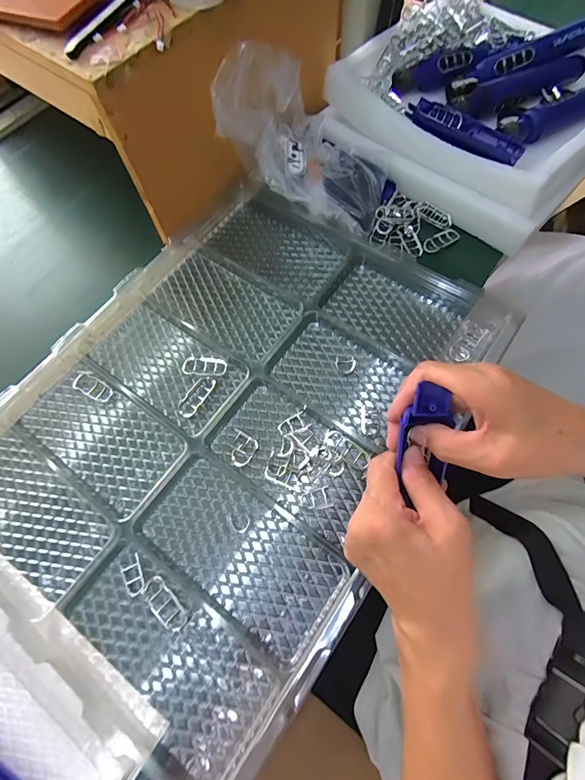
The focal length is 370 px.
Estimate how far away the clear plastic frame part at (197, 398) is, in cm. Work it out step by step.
Endpoints: (213, 378), (183, 417)
Physical size ≈ 5.6 cm
Apparent size = √((213 - 183)² + (417 - 378)²) = 49 px
Distance from the camera = focal length × physical size / apparent size = 370 × 5.6 / 49 = 42.3 cm
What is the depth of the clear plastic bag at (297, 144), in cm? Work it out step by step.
Endpoints: (224, 58), (370, 232)
Physical size ≈ 29.0 cm
Apparent size = √((370 - 224)² + (232 - 58)²) = 227 px
Distance from the camera = focal length × physical size / apparent size = 370 × 29.0 / 227 = 47.3 cm
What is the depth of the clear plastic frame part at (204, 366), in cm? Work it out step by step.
Endpoints: (182, 365), (227, 369)
Physical size ≈ 5.4 cm
Apparent size = √((227 - 182)² + (369 - 365)²) = 45 px
Distance from the camera = focal length × physical size / apparent size = 370 × 5.4 / 45 = 44.4 cm
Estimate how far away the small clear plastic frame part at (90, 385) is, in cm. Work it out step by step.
Endpoints: (75, 377), (111, 398)
Physical size ≈ 4.9 cm
Apparent size = √((111 - 75)² + (398 - 377)²) = 42 px
Distance from the camera = focal length × physical size / apparent size = 370 × 4.9 / 42 = 43.2 cm
